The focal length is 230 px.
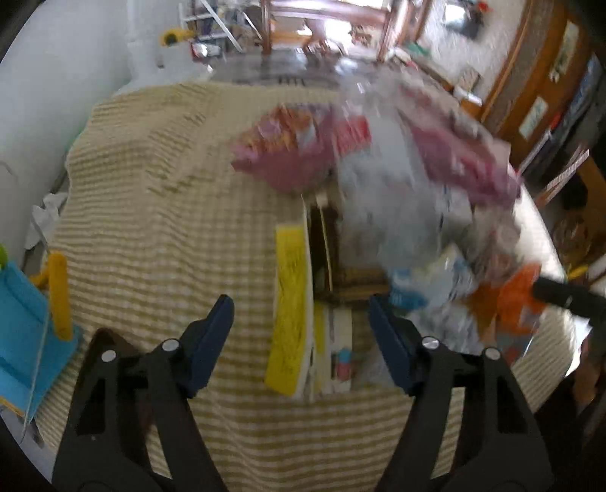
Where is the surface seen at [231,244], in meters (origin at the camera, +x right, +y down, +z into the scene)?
(-0.056, 0.006, 0.182)

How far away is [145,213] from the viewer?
0.178 metres

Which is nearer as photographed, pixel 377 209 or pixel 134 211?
pixel 377 209

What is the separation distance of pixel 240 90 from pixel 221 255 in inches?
11.73

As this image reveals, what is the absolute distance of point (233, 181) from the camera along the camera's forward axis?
21.7 centimetres

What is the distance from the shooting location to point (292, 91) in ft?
1.083

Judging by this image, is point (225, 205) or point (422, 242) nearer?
point (422, 242)

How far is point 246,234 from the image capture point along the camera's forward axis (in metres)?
0.188

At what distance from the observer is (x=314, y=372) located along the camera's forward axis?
0.137 metres

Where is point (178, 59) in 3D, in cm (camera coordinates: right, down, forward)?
(-22.4, -32.2, 28.6)

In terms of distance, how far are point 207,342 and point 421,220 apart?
0.485 ft

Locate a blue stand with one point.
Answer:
[22, 322]

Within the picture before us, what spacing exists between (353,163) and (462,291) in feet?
0.394

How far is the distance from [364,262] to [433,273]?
52 millimetres

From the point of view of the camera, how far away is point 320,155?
0.163m

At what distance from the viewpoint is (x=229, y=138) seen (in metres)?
0.252

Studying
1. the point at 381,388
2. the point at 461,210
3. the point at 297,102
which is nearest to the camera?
the point at 381,388

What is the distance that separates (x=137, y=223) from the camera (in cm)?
17.2
